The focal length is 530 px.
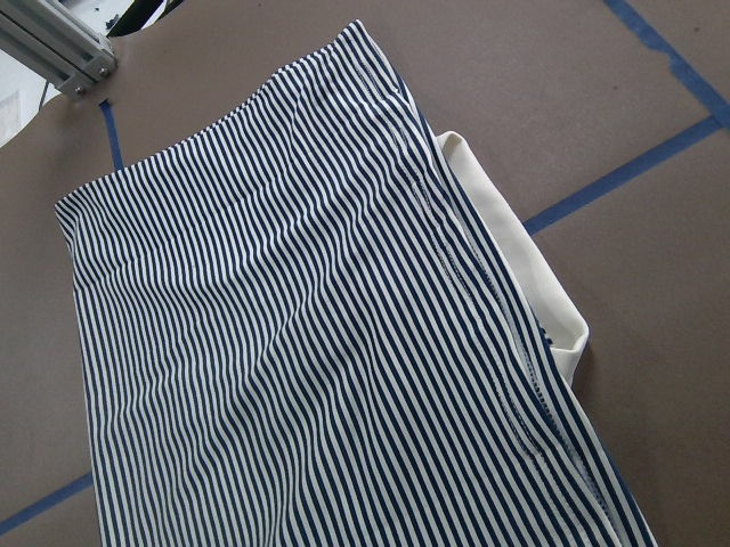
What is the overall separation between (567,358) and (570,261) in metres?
0.065

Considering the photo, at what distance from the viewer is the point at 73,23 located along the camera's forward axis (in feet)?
1.609

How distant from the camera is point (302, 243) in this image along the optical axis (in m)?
0.377

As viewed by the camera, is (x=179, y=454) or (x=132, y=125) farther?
(x=132, y=125)

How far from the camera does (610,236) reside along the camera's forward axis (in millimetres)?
294

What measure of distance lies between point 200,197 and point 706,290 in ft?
1.163

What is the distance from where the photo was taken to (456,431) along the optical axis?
0.957 feet

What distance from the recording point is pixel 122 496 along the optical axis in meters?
0.369

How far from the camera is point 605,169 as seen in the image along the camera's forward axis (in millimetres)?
306

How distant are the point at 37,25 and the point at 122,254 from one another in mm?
227

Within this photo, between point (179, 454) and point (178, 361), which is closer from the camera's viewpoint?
point (179, 454)

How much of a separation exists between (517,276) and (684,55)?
16.4 centimetres

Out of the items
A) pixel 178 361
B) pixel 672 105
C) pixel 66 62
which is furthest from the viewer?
pixel 66 62

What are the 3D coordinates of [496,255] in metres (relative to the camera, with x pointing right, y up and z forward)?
(0.075, 0.009, 0.304)

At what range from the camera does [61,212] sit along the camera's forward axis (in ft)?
1.581

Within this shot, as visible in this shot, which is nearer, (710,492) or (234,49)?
(710,492)

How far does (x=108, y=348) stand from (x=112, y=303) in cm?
3.8

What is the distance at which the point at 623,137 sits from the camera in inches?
12.10

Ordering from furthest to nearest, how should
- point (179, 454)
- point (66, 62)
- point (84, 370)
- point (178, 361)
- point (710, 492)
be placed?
point (66, 62)
point (84, 370)
point (178, 361)
point (179, 454)
point (710, 492)

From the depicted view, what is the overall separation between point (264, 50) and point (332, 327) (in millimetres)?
269

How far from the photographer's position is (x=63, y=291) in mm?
470

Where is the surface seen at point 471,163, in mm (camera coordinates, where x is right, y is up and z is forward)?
(67, 69, 334)

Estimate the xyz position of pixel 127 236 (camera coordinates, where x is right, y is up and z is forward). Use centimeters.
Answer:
(-20.3, 3.0, 44.8)
